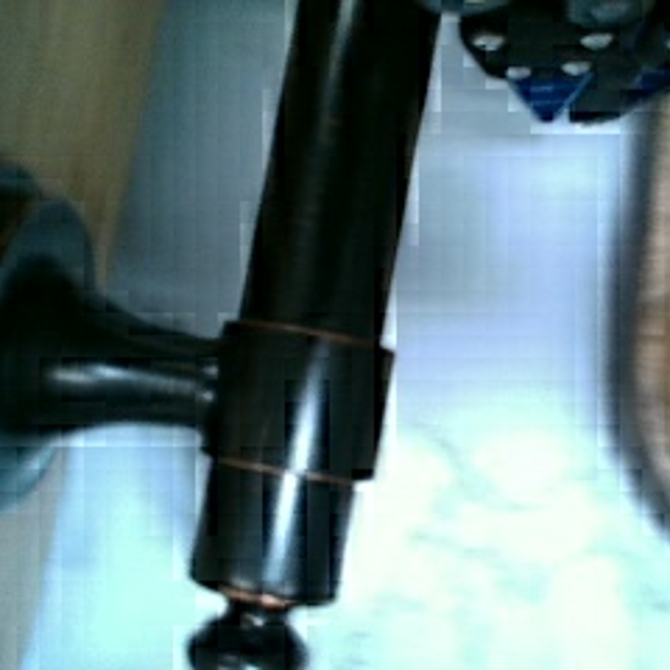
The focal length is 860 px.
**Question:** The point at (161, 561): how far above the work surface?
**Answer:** about 0 mm

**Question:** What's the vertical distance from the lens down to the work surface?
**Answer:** about 206 mm

